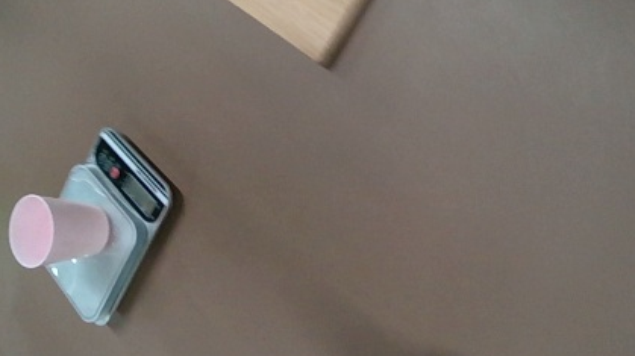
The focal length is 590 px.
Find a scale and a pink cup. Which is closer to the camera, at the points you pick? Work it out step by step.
Scale: pixel (115, 181), depth ≈ 68.2 cm
Pink cup: pixel (52, 231), depth ≈ 58.8 cm
Comparison: 58.8 < 68.2
Closer: pink cup
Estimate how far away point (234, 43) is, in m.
0.611
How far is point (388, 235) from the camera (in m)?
0.504
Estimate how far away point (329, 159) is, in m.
0.541
